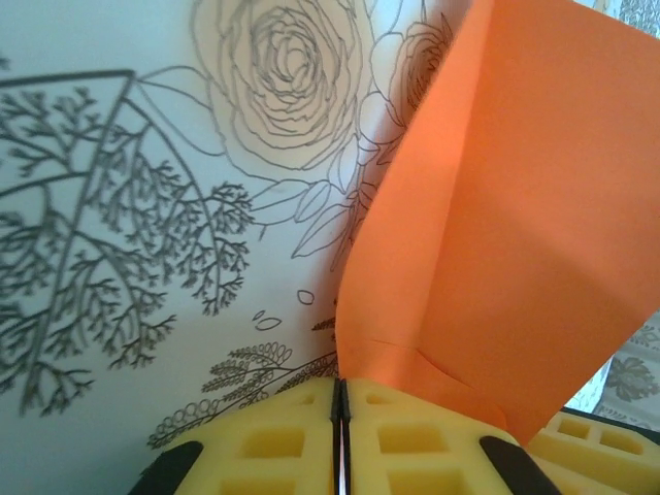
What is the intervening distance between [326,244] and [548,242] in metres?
0.053

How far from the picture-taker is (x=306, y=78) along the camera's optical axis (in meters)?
0.074

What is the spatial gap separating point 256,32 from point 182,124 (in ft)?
0.065

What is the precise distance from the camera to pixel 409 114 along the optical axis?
0.098 meters

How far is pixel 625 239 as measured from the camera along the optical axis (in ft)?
0.281

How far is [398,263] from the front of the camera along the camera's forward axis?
0.099 metres

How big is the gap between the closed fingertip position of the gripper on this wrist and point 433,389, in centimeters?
3.6

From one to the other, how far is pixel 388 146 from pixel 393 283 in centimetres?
3.3

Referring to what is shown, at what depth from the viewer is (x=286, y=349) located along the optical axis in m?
0.087

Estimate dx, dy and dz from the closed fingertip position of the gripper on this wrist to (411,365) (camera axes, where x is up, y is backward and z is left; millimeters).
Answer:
(1, -22, -21)

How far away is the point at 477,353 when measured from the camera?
0.355 feet

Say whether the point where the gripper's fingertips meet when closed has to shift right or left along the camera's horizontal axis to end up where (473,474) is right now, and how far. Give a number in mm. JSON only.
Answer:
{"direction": "right", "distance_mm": 17}

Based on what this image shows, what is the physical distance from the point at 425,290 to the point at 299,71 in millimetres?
66

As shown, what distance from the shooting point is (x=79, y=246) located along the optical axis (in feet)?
0.176

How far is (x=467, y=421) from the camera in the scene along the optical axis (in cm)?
6.9

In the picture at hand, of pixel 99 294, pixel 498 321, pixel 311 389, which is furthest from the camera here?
pixel 498 321

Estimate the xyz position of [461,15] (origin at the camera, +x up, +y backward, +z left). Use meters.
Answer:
(0.061, -0.104, -0.033)

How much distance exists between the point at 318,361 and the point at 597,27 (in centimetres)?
9.7

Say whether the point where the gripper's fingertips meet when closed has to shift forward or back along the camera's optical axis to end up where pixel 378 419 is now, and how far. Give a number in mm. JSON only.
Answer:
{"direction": "back", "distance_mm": 24}

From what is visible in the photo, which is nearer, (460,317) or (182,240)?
(182,240)

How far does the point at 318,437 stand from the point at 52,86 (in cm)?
6.1

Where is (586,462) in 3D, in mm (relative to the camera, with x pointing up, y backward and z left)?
(-60, -111, -71)

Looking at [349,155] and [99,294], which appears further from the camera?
[349,155]

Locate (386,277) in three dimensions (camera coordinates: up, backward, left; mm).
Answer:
(-7, -97, -13)

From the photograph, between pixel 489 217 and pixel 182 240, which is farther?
pixel 489 217

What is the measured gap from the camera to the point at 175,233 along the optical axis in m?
0.063

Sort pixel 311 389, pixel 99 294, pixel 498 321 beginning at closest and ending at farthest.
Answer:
1. pixel 99 294
2. pixel 311 389
3. pixel 498 321
